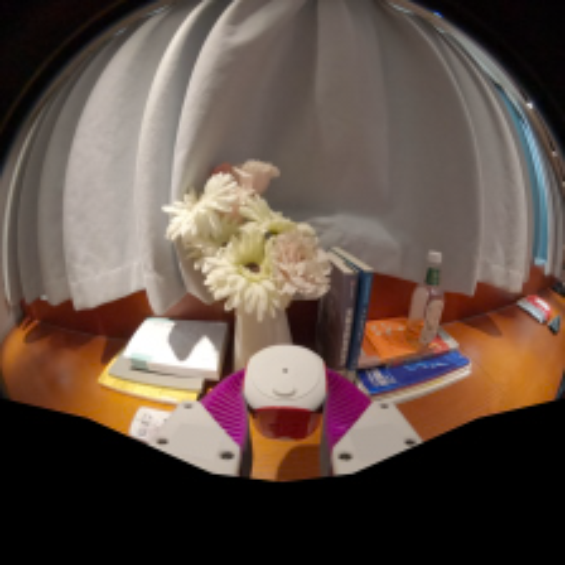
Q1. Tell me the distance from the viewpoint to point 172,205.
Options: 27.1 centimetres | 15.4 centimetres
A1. 27.1 centimetres

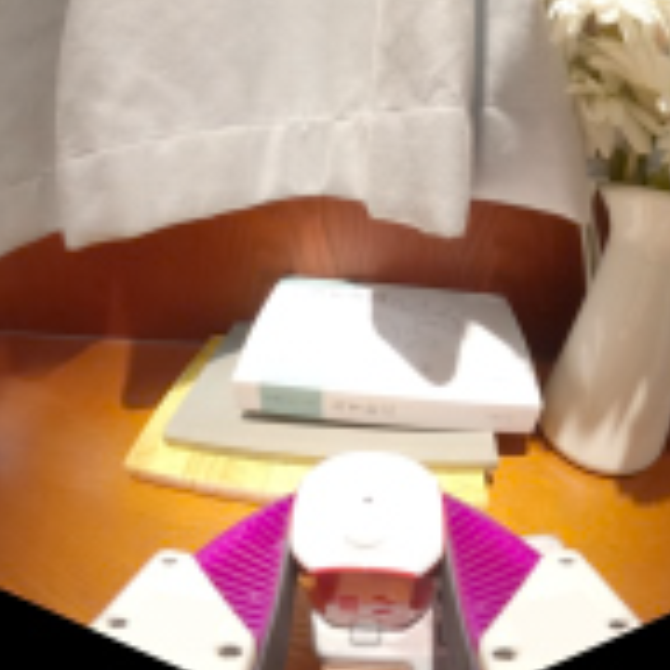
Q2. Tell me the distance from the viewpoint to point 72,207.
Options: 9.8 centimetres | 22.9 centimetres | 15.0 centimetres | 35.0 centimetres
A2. 22.9 centimetres

